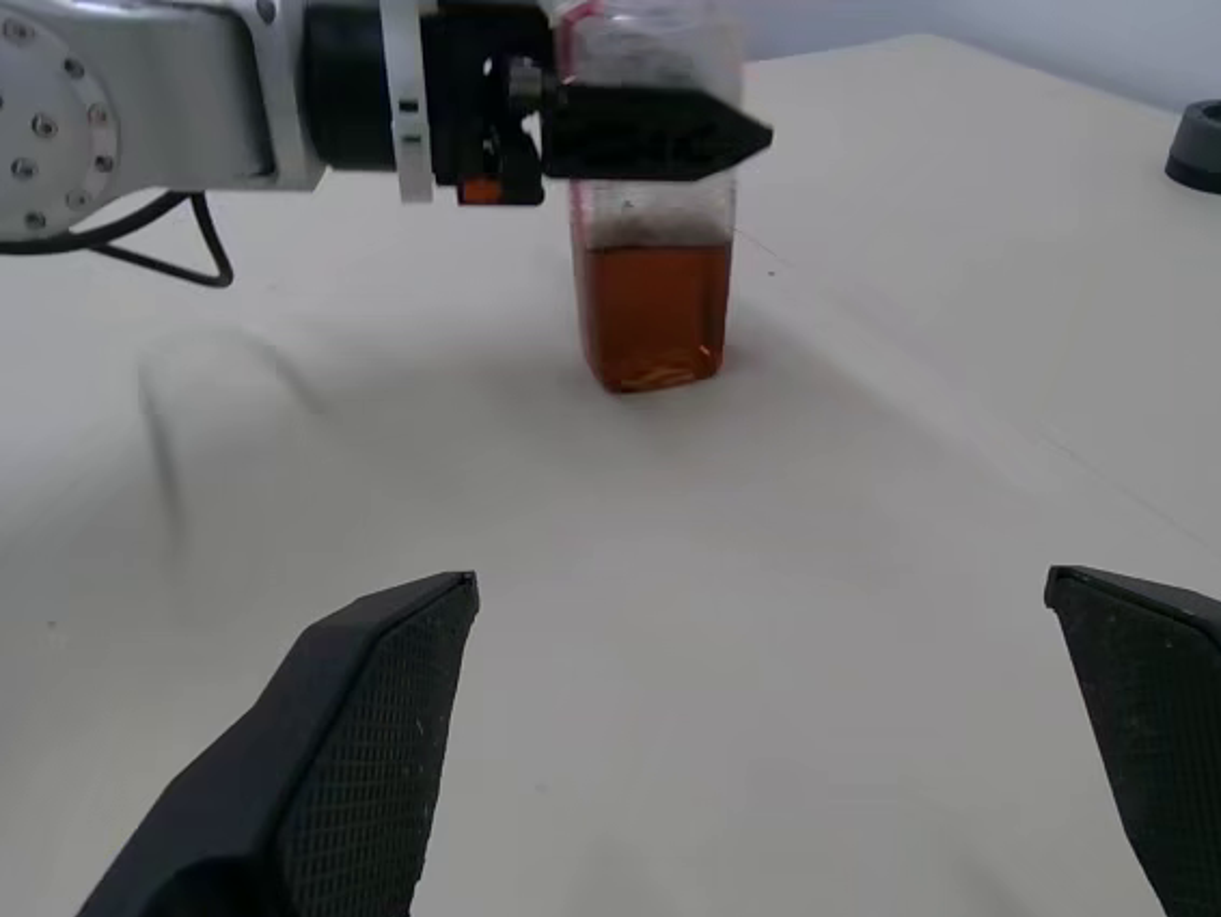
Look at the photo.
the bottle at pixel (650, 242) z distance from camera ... 0.299 m.
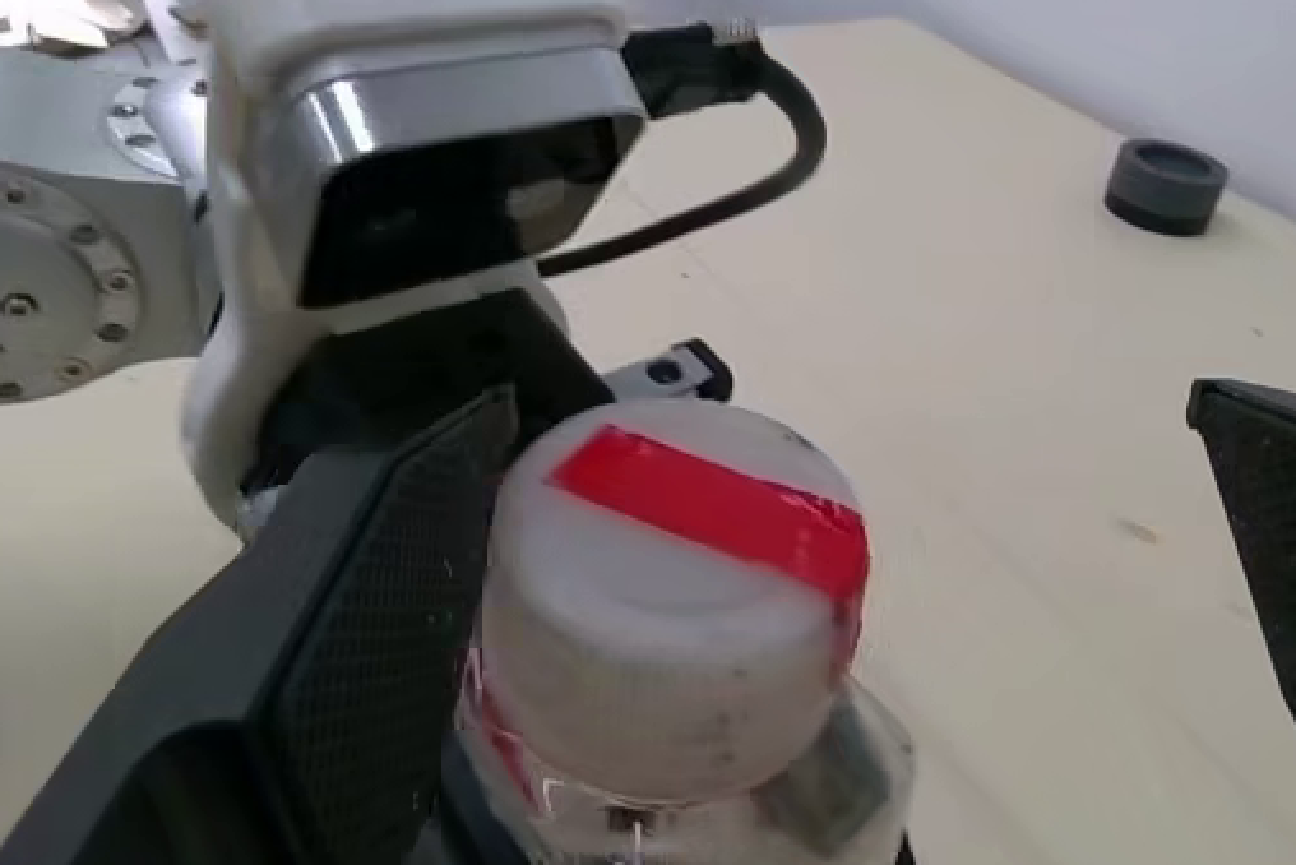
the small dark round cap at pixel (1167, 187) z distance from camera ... 0.582 m.
